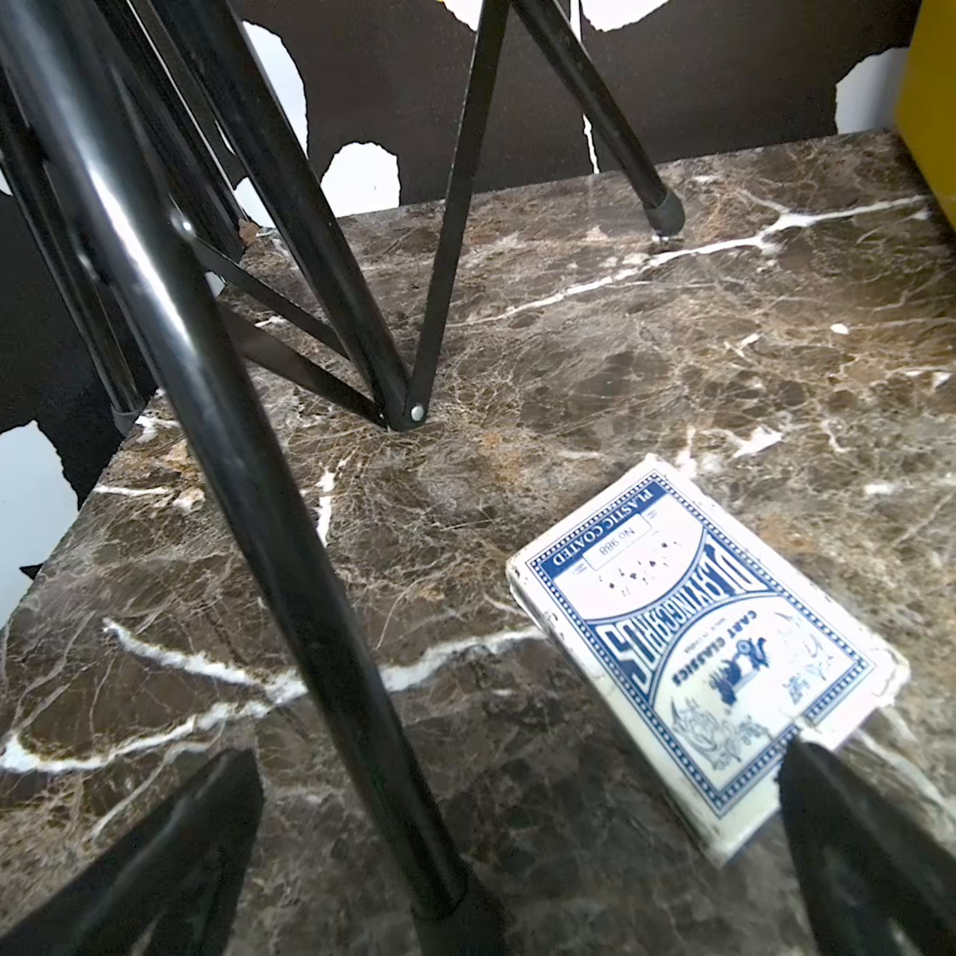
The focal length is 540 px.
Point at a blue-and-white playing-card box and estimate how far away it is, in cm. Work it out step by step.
Location: (728, 662)
Edges: (615, 713), (778, 555)
Size in pixels = √((778 - 615)² + (713 - 555)²) = 227 px
Real size ≈ 6.4 cm
Depth = focal length · real size / size in pixels = 540 · 6.4 / 227 = 15.2 cm
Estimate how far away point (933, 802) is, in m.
0.131
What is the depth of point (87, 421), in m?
0.331
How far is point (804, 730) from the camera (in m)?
0.129
